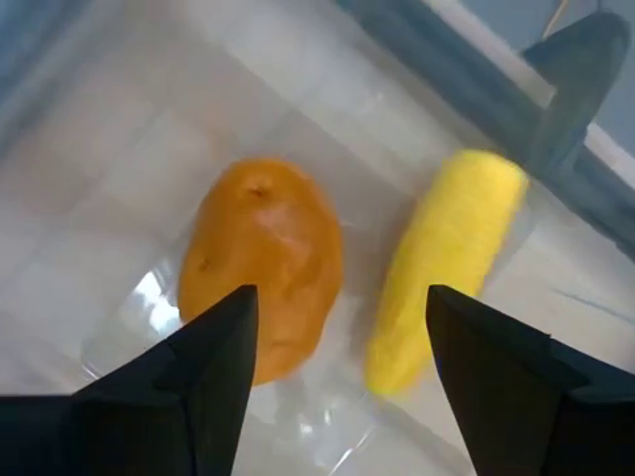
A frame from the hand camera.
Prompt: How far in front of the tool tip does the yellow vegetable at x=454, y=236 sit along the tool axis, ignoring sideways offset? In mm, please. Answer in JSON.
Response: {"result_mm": 77}

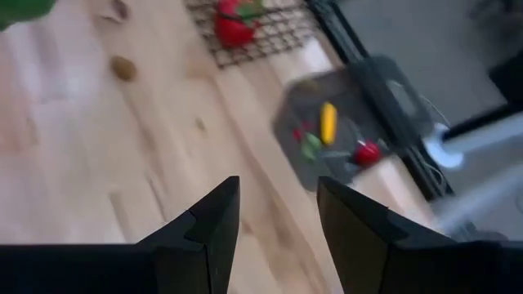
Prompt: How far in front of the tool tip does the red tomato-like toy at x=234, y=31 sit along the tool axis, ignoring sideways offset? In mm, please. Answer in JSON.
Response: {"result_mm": 300}

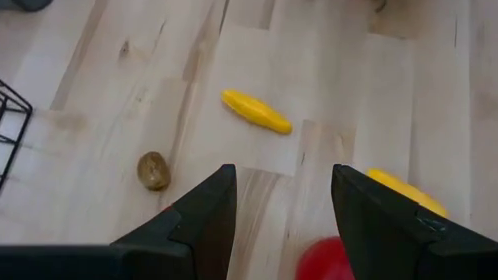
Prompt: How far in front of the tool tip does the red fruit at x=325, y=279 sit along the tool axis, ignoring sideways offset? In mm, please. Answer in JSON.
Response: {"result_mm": 47}

